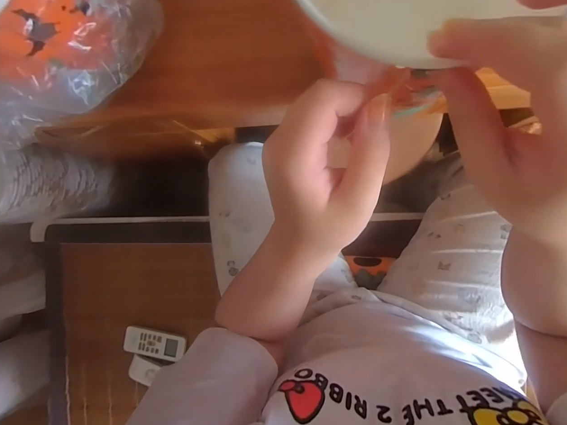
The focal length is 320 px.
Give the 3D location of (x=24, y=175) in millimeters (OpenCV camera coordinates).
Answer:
(-468, -67, 571)

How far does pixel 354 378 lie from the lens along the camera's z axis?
1.020ft

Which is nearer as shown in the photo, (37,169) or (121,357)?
(37,169)

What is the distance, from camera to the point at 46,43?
0.227 meters

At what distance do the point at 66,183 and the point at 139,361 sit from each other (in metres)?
0.413

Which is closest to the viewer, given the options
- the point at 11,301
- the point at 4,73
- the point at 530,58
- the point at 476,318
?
the point at 530,58

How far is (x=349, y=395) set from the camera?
294 millimetres

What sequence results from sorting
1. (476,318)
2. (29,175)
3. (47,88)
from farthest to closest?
(29,175), (476,318), (47,88)

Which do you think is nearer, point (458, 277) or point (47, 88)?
point (47, 88)

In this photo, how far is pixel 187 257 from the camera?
0.680 m

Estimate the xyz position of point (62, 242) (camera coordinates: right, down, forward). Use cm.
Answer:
(-48.6, 6.6, 69.7)

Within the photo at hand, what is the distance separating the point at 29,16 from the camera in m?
0.204

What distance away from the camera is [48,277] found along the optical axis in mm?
694

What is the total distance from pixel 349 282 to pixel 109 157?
0.674 metres

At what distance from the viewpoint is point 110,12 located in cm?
25.7

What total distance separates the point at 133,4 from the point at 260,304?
0.952 feet

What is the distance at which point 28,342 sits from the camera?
0.913m

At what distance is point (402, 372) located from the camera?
0.317 meters

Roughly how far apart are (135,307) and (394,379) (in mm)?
574

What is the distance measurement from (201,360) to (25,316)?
3.613 feet

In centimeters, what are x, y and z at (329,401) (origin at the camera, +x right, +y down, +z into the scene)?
(4.1, 16.8, 28.2)

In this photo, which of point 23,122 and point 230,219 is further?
point 230,219

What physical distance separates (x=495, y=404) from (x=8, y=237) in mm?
899
